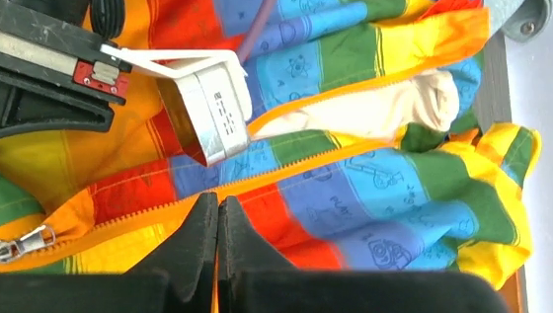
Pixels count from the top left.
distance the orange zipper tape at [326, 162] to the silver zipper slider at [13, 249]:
225 mm.
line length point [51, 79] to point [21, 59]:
12 mm.
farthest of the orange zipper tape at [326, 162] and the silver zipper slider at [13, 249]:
The orange zipper tape.
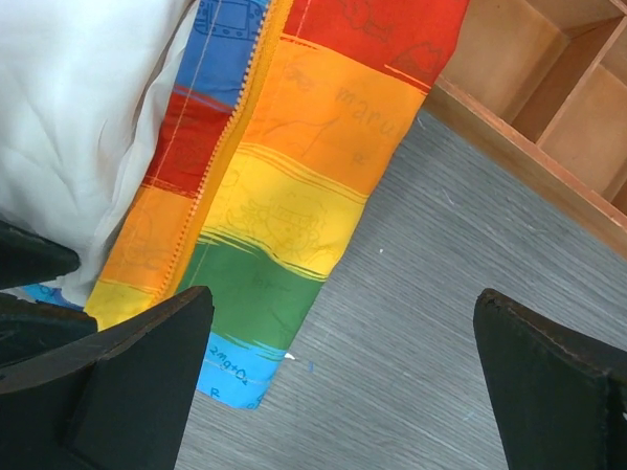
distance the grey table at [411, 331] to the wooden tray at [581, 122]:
169 mm.
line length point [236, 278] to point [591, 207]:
202 mm.
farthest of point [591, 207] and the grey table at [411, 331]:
The grey table at [411, 331].
